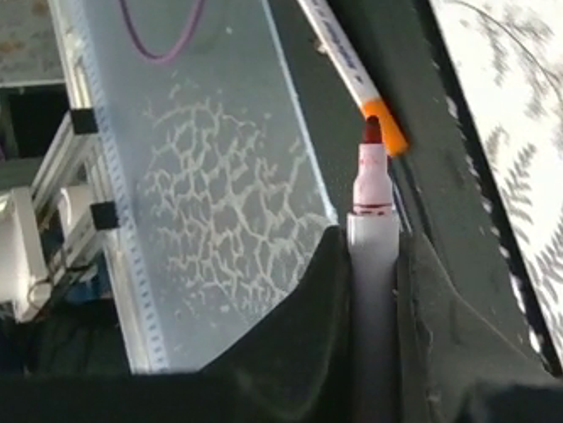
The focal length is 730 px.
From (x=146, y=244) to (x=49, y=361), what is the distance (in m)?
0.394

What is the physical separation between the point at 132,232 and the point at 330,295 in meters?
0.670

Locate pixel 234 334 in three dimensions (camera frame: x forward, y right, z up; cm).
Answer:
(58.6, -3.4, -9.4)

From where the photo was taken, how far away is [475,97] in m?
0.327

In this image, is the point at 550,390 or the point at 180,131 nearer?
the point at 550,390

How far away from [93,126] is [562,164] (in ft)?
2.037

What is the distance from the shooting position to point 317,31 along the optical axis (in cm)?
39.8

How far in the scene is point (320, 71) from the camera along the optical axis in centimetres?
42.8

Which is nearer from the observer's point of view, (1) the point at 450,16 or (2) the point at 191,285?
(1) the point at 450,16

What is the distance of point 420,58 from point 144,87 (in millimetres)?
376

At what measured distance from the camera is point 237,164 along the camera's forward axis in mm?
538

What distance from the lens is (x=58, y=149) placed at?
0.867m

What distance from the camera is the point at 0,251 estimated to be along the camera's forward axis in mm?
1022

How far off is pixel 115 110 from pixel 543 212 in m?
0.534

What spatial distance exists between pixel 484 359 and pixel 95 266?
2.766 feet

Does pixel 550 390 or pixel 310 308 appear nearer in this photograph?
pixel 550 390

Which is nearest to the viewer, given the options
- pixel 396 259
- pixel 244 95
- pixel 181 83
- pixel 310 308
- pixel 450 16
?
pixel 310 308

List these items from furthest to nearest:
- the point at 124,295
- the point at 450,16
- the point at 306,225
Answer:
the point at 124,295 > the point at 306,225 > the point at 450,16

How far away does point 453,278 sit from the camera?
1.177 ft

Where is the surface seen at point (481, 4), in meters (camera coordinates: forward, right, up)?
(0.315, 0.090, 0.093)

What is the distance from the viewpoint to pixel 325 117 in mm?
432

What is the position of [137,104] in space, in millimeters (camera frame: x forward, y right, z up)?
(699, -131, 101)

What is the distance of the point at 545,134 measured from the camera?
0.296 metres
